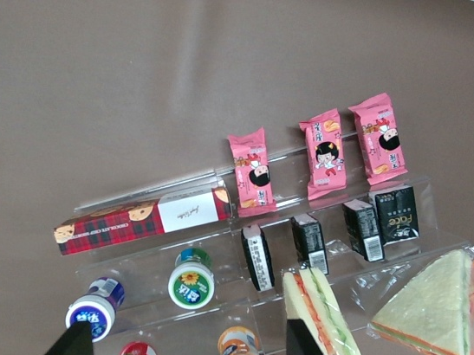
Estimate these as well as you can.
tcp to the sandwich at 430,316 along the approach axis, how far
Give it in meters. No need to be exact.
0.20 meters
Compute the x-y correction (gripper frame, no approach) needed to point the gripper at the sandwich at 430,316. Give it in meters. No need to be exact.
right by 0.25 meters, down by 0.09 meters
